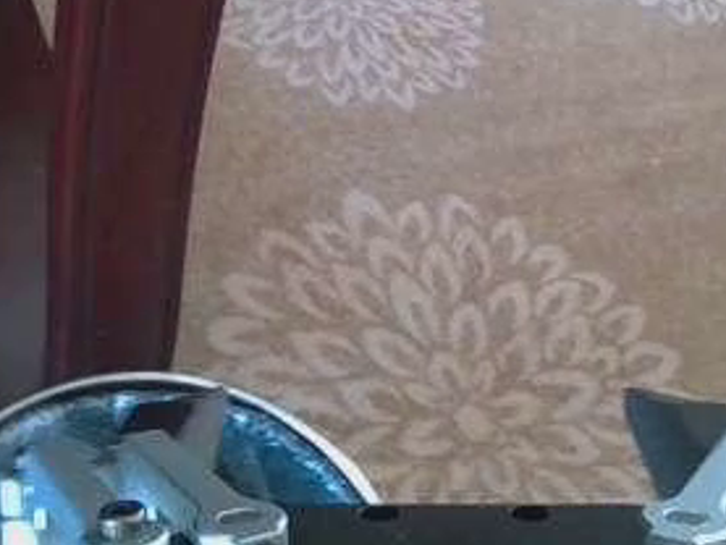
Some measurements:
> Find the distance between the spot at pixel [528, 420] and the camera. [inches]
33.1 in, roughly.
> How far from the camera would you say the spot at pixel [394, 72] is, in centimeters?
The camera is 101.9 cm from the spot at pixel [394, 72].
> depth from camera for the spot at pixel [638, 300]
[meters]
I'd estimate 0.950 m.
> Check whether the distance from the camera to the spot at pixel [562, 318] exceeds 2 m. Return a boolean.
false
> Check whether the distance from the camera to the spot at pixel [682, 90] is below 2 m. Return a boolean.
true
